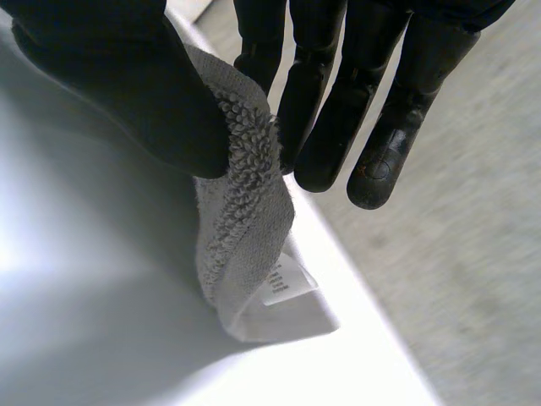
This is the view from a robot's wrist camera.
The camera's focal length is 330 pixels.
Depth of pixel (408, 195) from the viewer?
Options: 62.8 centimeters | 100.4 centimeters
62.8 centimeters
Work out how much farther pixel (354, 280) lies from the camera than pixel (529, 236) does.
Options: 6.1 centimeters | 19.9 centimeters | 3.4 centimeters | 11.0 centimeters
11.0 centimeters
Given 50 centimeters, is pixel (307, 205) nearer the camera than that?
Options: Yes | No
No
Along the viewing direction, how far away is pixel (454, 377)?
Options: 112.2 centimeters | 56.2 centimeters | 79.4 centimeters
56.2 centimeters
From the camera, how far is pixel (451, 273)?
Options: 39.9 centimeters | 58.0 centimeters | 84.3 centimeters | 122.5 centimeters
58.0 centimeters
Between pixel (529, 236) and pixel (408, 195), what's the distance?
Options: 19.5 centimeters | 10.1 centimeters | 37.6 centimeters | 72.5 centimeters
19.5 centimeters
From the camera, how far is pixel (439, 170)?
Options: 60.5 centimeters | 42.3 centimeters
60.5 centimeters
